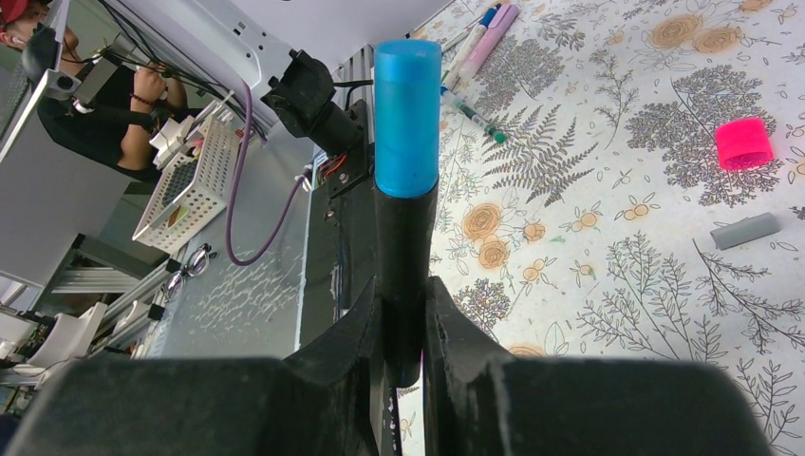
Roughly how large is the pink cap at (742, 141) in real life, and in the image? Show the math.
True span ≈ 3.3 cm
Endpoints: (736, 119), (749, 168)
Apparent span = √((749 - 736)² + (168 - 119)²) = 51 px
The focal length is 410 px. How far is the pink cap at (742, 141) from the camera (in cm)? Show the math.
Distance from the camera = focal length × true span / apparent span = 410 × 3.3 / 51 = 26.5 cm
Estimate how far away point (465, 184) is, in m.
0.425
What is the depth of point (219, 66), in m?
0.813
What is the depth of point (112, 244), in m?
2.166
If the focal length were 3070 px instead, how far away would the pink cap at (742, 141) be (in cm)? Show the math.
Distance from the camera = focal length × true span / apparent span = 3070 × 3.3 / 51 = 198.6 cm
